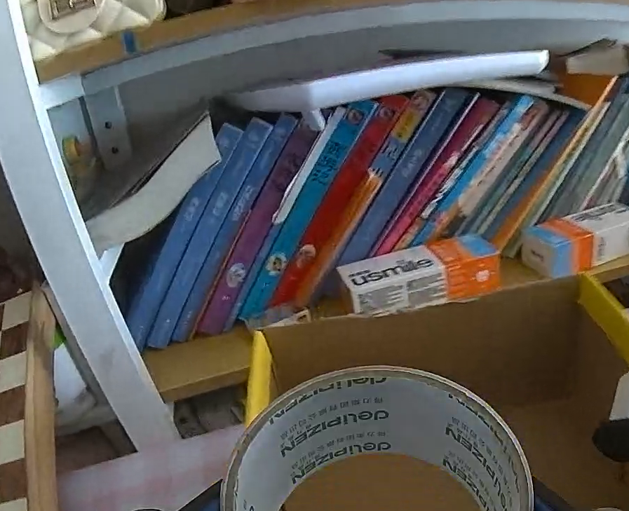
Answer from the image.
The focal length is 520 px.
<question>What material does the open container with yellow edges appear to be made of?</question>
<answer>It appears to be made of cardboard.</answer>
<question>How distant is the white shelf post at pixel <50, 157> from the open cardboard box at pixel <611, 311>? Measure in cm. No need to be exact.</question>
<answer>38</answer>
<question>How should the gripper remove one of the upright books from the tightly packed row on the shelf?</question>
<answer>It should grip the book firmly by its spine and draw it out slowly, so that the neighbouring books do not topple.</answer>
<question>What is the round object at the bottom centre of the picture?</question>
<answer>It is a roll of tape, seen with its printed inner core facing the camera.</answer>
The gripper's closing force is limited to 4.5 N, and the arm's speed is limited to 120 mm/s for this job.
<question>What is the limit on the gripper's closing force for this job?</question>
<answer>4.5 N</answer>
